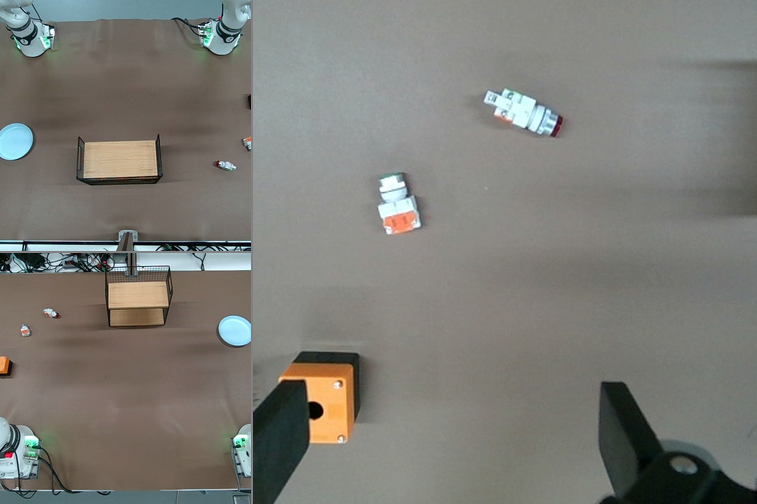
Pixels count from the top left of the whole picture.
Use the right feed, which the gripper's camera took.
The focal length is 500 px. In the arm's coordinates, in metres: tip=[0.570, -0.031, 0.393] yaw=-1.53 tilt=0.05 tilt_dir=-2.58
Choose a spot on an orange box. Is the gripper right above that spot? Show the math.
Orange box: pixel (324, 394)
Going straight down, the gripper lands at: (467, 231)
Gap right in the image ≈ -0.154 m
Gap up in the image ≈ -0.163 m
Image right, in the arm's axes = (cos(yaw), sin(yaw)) = (cos(-1.53), sin(-1.53)) = (0.041, -0.999)
Image up, in the arm's axes = (-sin(yaw), cos(yaw)) = (0.999, 0.041)
Move = gap right · image right + gap up · image up = -0.154 · (0.041, -0.999) + (-0.163) · (0.999, 0.041) = (-0.169, 0.147) m
New position = tip + move = (0.570, -0.031) + (-0.169, 0.147) = (0.401, 0.116) m
Distance to move = √((-0.169)² + 0.147²) = 0.224 m
Lined up (within 0.02 m)? 0.224 ≥ 0.02, so no
